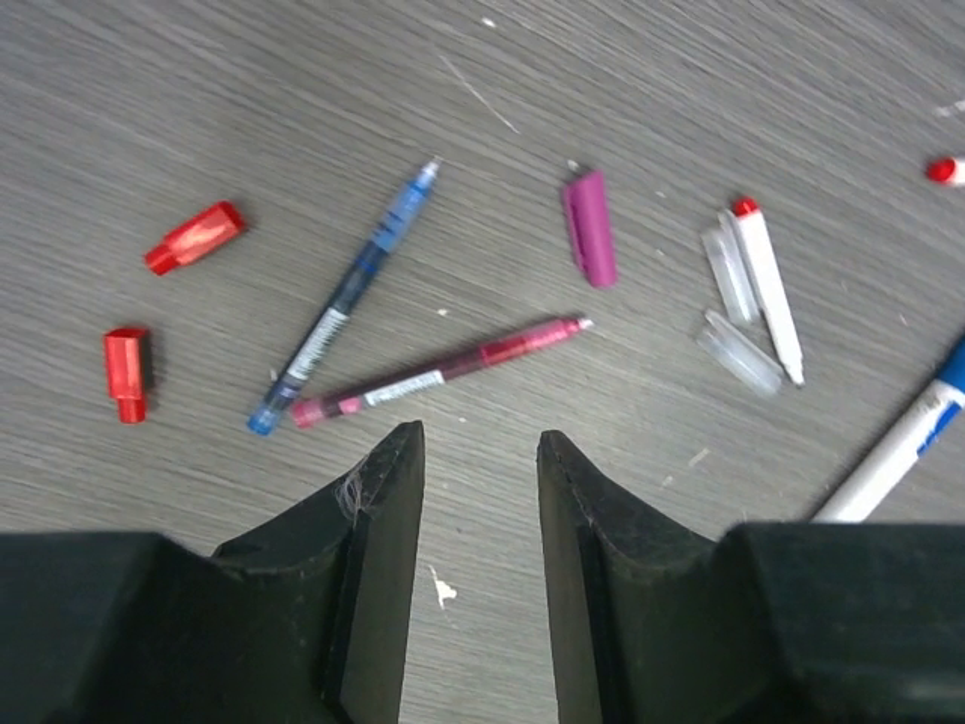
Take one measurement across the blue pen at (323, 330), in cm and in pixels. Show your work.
Real size: about 12.1 cm
Endpoints: (256, 432), (437, 159)
Size in the image = sqrt((437 - 256)^2 + (432 - 159)^2) = 328 px
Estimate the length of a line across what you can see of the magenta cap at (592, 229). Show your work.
Real size: about 1.5 cm
Endpoints: (569, 233), (611, 226)
Size in the image = sqrt((611 - 569)^2 + (233 - 226)^2) = 43 px
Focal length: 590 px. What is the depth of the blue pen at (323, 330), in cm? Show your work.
Distance = focal length * real size / size in the image = 590 * 12.1 / 328 = 21.8 cm
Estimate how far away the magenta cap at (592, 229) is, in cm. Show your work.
Distance = focal length * real size / size in the image = 590 * 1.5 / 43 = 20.6 cm
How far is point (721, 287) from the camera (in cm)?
23.6
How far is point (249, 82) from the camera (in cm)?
19.6
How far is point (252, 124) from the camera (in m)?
0.20
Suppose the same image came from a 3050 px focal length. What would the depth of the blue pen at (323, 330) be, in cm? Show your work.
Distance = focal length * real size / size in the image = 3050 * 12.1 / 328 = 112.5 cm
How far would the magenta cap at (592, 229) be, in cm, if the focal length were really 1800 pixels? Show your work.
Distance = focal length * real size / size in the image = 1800 * 1.5 / 43 = 62.8 cm
